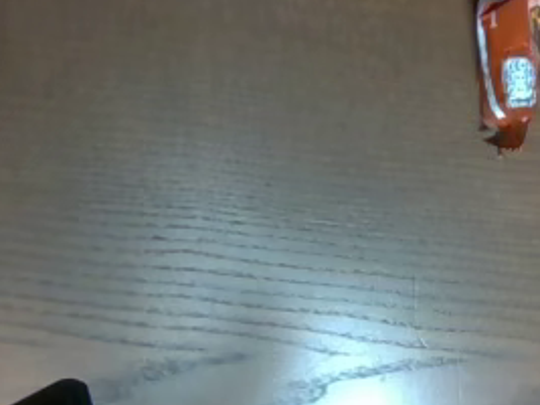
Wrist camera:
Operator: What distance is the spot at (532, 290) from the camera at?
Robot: 11.9 in
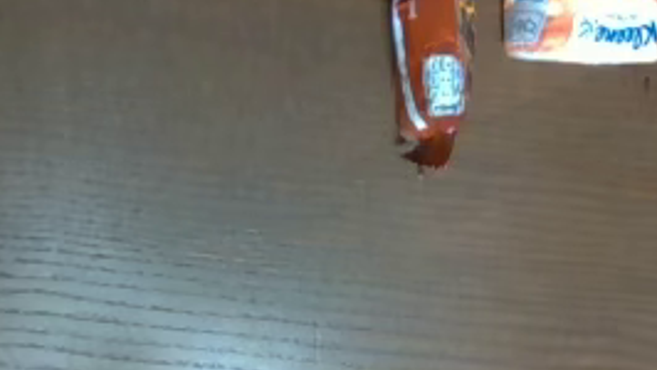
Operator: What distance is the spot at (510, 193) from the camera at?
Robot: 12.3 in
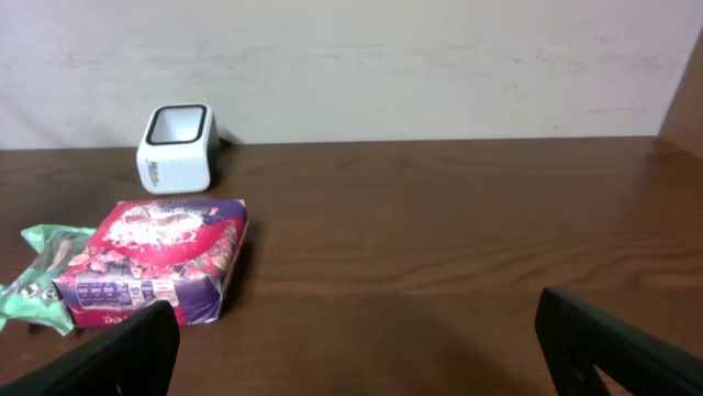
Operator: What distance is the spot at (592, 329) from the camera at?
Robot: 2.9 in
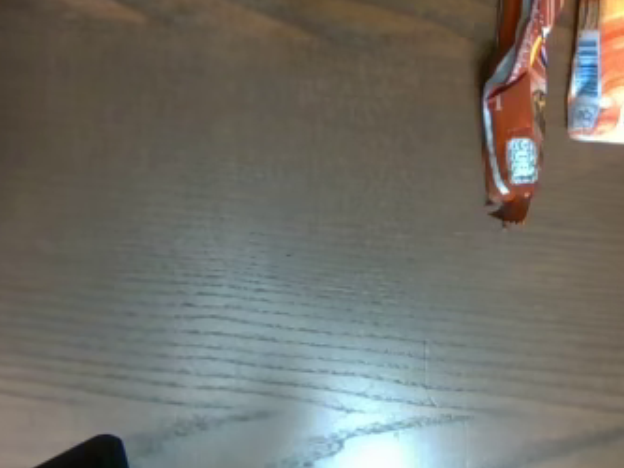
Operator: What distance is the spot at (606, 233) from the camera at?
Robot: 11.4 in
